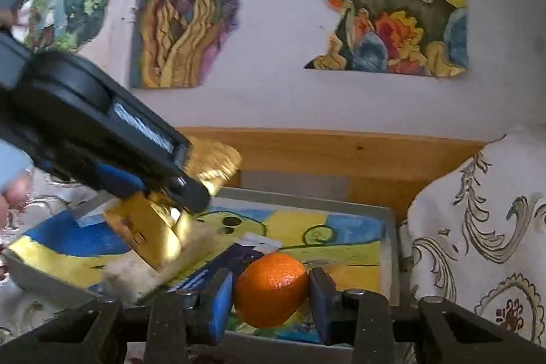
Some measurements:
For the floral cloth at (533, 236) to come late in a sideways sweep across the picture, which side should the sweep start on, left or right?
left
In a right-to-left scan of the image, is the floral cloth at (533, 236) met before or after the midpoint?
before
